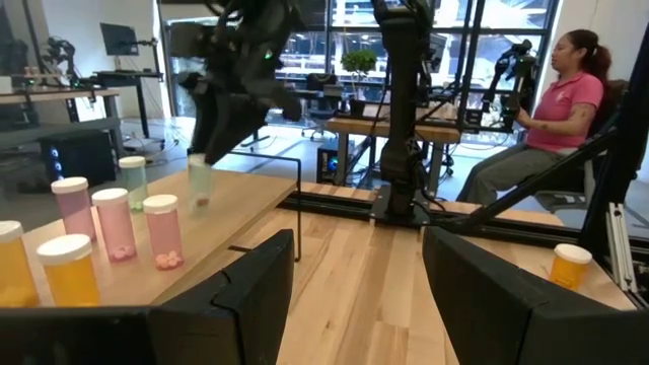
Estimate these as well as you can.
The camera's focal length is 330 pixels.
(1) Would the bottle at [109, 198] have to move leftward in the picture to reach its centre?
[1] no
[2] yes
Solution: [1]
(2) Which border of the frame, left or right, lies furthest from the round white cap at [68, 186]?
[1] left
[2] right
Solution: [2]
